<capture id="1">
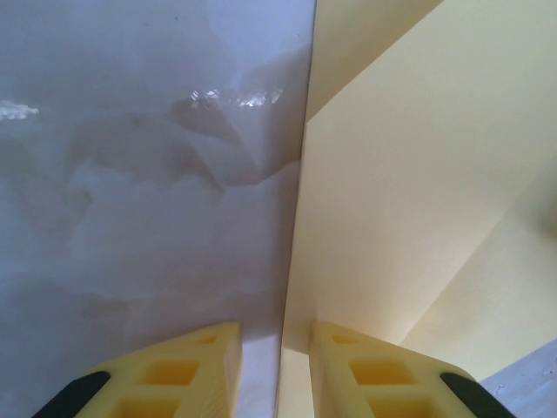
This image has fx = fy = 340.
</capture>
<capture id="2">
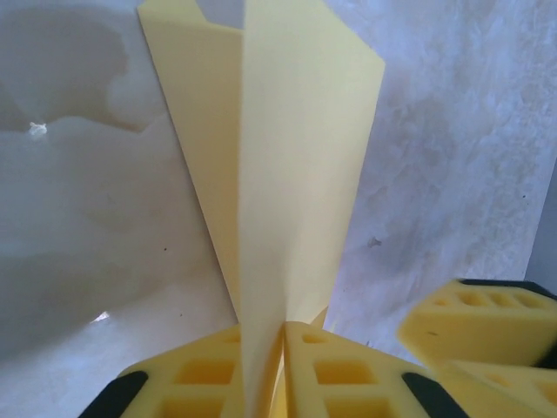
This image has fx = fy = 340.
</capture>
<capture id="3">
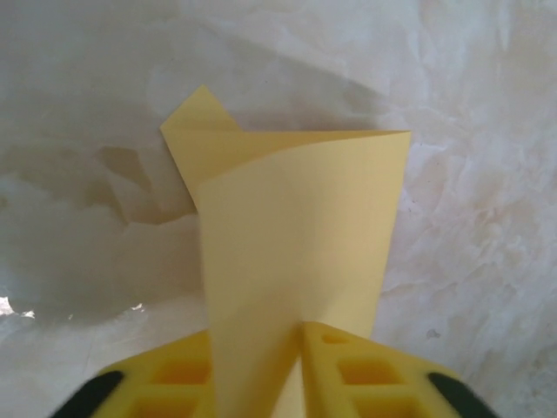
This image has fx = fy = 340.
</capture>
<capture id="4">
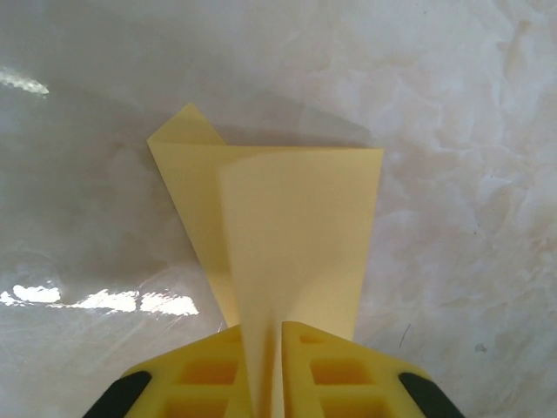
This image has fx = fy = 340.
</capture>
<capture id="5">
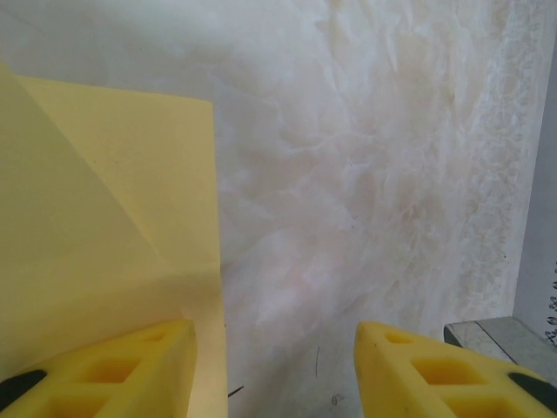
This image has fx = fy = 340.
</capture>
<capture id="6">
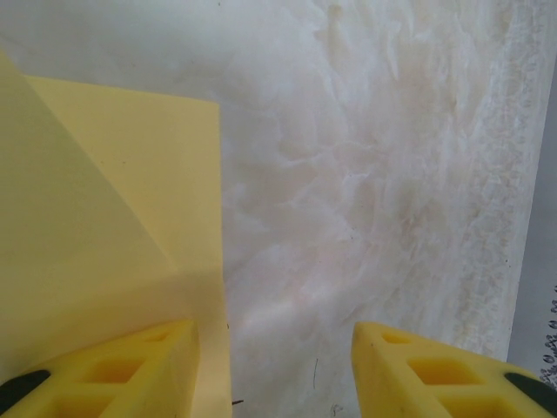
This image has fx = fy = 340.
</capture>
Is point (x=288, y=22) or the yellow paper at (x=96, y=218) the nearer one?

Between point (x=288, y=22) and the yellow paper at (x=96, y=218), the one that comes first in depth is the yellow paper at (x=96, y=218).

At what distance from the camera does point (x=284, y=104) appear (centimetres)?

Seen from the camera, point (x=284, y=104) lies at a depth of 11.2 centimeters.

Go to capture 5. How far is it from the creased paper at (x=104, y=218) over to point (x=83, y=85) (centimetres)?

The creased paper at (x=104, y=218) and point (x=83, y=85) sit about 2.7 centimeters from each other.

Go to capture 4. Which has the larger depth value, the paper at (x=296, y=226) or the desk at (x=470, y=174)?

Of the paper at (x=296, y=226) and the desk at (x=470, y=174), the camera is farther from the desk.

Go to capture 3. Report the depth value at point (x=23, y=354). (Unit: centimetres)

The z-distance from the camera to point (x=23, y=354) is 9.1 centimeters.

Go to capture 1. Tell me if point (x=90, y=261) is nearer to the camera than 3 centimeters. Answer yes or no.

No.

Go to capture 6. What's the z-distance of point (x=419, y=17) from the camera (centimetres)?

Point (x=419, y=17) has a depth from the camera of 17.1 centimeters.

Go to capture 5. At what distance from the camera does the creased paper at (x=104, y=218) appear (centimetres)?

The estimated depth of the creased paper at (x=104, y=218) from the camera is 7.3 centimeters.

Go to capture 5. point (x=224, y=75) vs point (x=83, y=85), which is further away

Between point (x=224, y=75) and point (x=83, y=85), the one lying at greater depth is point (x=224, y=75).

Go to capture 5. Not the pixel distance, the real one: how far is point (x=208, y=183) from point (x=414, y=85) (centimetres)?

The distance of point (x=208, y=183) from point (x=414, y=85) is about 14.1 centimeters.

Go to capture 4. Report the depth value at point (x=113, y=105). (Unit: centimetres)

The distance between the camera and point (x=113, y=105) comes out to 8.9 centimeters.

